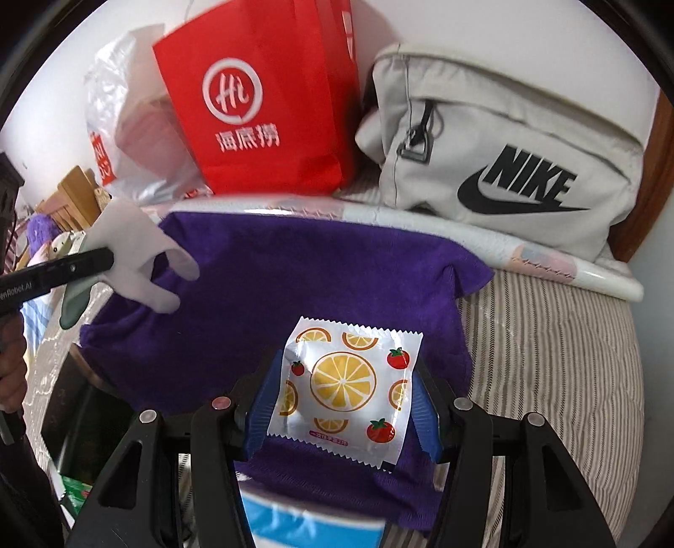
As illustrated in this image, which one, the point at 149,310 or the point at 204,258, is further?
the point at 204,258

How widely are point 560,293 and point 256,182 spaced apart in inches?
15.34

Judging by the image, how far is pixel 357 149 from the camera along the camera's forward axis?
11.41 inches

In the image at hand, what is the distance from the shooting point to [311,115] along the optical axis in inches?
8.83

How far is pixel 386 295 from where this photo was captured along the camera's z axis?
0.208 m

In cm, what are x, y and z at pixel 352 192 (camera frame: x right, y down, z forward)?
(1.3, -12.0, 31.5)

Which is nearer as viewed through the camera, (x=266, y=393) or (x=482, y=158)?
(x=266, y=393)

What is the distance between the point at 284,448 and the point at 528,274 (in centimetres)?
26.1

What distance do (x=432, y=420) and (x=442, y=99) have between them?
0.238 m

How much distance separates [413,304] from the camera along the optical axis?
196mm

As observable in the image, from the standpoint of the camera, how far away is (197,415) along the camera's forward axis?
0.214 ft

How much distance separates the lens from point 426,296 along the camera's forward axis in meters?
0.191

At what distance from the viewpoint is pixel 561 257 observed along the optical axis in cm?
18.8

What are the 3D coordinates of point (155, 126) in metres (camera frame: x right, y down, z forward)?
(-0.279, -0.240, 0.255)

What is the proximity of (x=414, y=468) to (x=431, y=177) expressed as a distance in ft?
0.748

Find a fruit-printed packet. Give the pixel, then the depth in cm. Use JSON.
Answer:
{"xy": [343, 384], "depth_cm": 10.8}

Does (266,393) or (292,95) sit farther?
(292,95)

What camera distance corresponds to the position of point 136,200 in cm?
30.9
